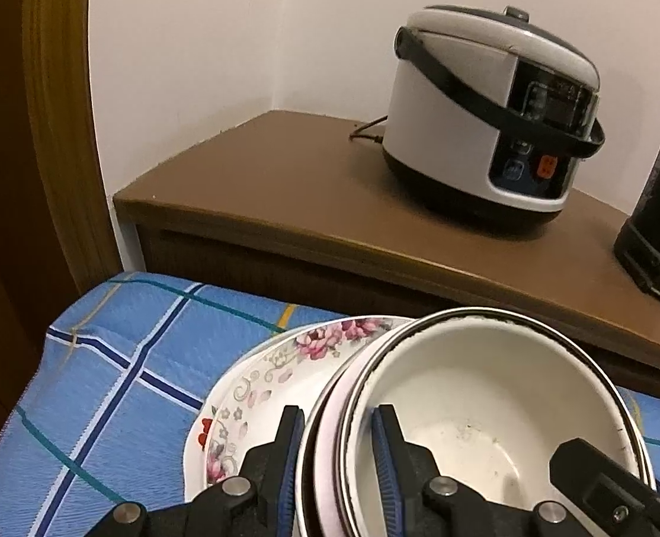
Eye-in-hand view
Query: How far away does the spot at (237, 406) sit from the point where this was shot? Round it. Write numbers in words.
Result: seventeen centimetres
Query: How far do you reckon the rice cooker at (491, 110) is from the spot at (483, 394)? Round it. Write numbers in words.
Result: twenty-two centimetres
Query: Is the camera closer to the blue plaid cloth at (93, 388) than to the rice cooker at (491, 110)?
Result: yes
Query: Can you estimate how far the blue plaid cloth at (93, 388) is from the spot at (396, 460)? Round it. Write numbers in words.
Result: twenty-one centimetres
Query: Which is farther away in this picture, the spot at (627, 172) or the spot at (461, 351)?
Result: the spot at (627, 172)
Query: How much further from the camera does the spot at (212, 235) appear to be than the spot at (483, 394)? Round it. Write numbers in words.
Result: eighteen centimetres
